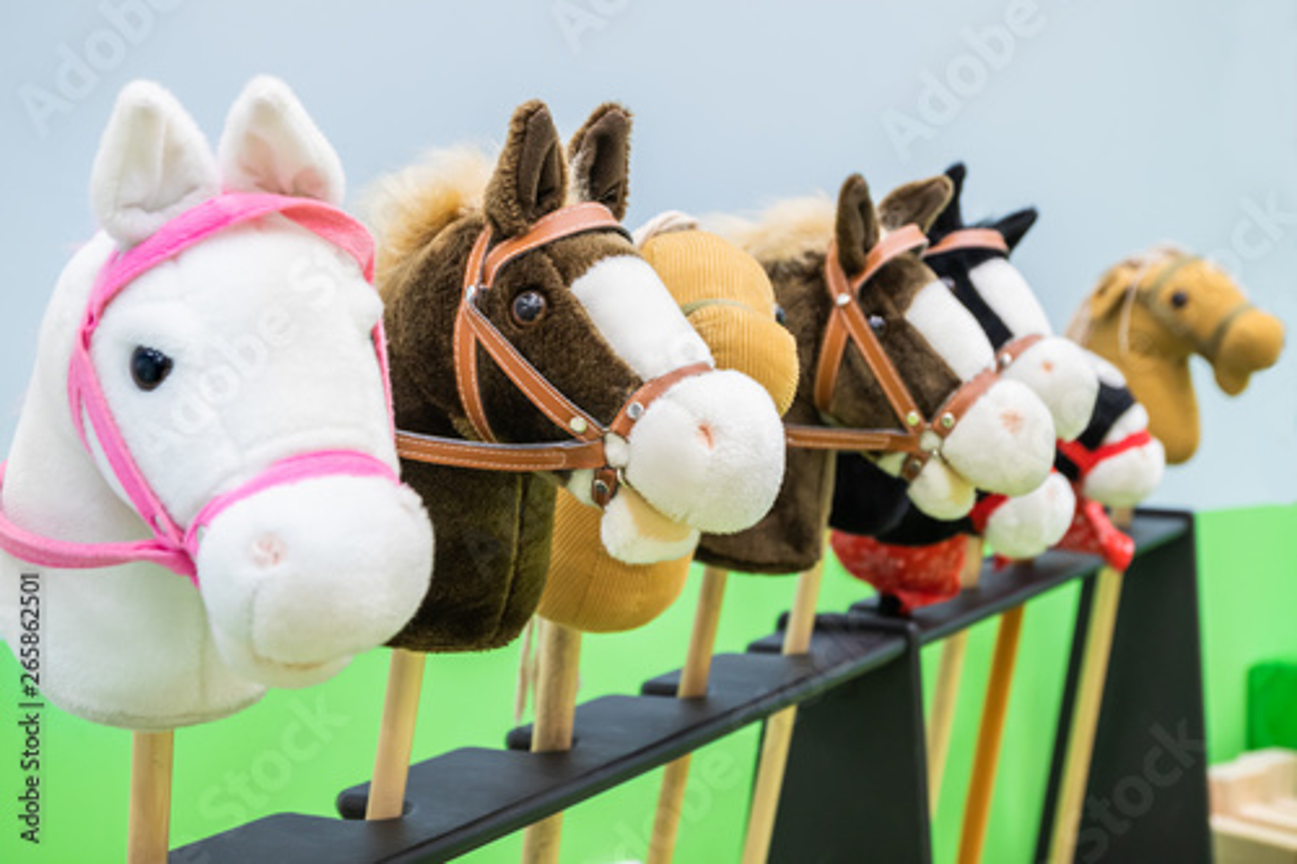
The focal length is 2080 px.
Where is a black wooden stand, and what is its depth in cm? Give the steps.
Location: (833, 738)
Edge pixels: (172, 854), (1199, 675)
Size in pixels = sqrt((1199 - 172)^2 + (854 - 675)^2) = 1042 px
True size ≈ 98.2 cm
Distance from the camera = focal length * true size / size in pixels = 2080 * 98.2 / 1042 = 196.0 cm
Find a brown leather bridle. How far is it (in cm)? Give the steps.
Location: (527, 374)
Edge pixels: (525, 234), (535, 470)
Size in pixels = sqrt((535 - 525)^2 + (470 - 234)^2) = 236 px
True size ≈ 14.5 cm
Distance from the camera = focal length * true size / size in pixels = 2080 * 14.5 / 236 = 127.8 cm
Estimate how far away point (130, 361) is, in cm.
108.0
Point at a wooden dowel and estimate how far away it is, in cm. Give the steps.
Location: (1088, 704)
Edge pixels: (1059, 860), (1121, 509)
Size in pixels = sqrt((1121 - 1059)^2 + (860 - 509)^2) = 356 px
True size ≈ 44.5 cm
Distance from the camera = focal length * true size / size in pixels = 2080 * 44.5 / 356 = 260.0 cm
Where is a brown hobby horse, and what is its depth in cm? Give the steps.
Location: (571, 351)
Edge pixels: (520, 107), (525, 621)
Size in pixels = sqrt((525 - 520)^2 + (621 - 107)^2) = 514 px
True size ≈ 31.3 cm
Distance from the camera = focal length * true size / size in pixels = 2080 * 31.3 / 514 = 126.7 cm
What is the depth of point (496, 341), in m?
1.263
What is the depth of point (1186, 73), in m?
3.107
